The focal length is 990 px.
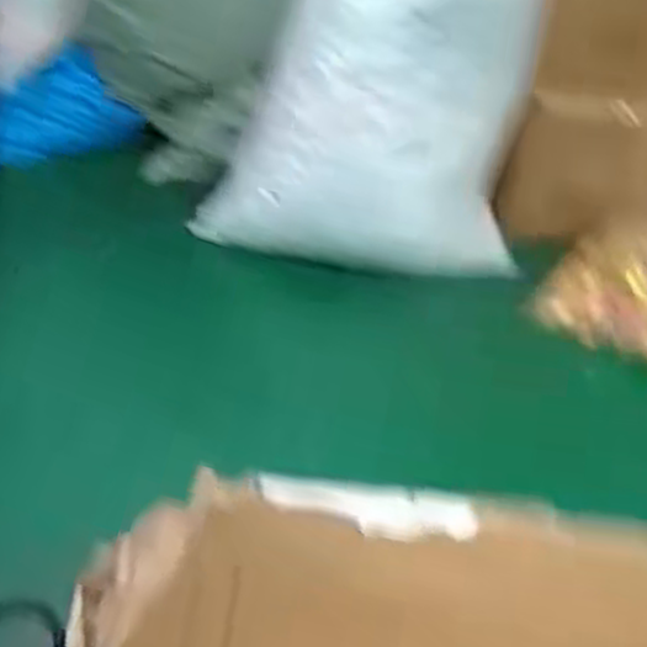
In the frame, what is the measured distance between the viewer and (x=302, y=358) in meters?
2.072

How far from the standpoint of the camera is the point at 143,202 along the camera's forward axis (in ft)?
6.763

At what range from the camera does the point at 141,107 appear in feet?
6.605

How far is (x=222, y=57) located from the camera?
70.98 inches

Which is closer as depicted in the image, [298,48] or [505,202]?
[298,48]

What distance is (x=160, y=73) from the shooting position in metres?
1.888

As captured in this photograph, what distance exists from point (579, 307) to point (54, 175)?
3.794 feet

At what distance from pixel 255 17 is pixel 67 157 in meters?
0.610

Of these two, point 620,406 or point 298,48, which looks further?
point 620,406

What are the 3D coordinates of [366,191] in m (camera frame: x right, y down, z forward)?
(0.078, -0.242, 1.782)

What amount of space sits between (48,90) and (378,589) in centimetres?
164.4

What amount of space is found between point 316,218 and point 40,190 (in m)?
0.643

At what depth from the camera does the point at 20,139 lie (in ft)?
6.889

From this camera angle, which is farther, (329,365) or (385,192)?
(329,365)

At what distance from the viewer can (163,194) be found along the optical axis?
6.756 feet

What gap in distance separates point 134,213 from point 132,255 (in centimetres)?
8.9

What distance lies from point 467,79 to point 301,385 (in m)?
0.762

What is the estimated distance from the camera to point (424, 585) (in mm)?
605

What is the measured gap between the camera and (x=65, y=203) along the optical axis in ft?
6.844

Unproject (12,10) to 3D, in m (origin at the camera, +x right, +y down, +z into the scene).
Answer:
(-0.598, -0.603, 1.877)

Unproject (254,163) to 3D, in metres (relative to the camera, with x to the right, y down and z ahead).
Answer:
(-0.128, -0.299, 1.815)
